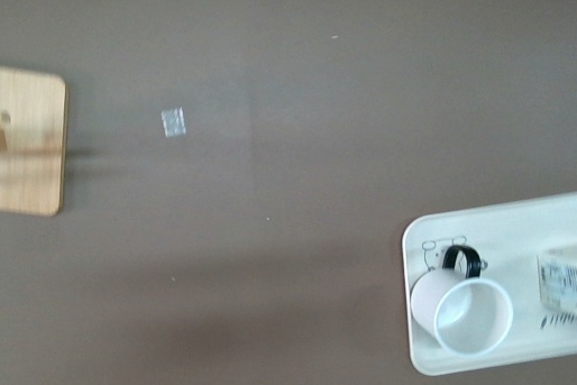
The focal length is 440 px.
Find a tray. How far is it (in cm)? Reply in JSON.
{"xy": [507, 234], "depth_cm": 56.8}
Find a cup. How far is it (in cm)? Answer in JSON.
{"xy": [467, 312], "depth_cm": 58.4}
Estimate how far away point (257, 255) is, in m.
0.554
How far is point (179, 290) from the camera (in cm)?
55.6
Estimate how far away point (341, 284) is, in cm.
56.7
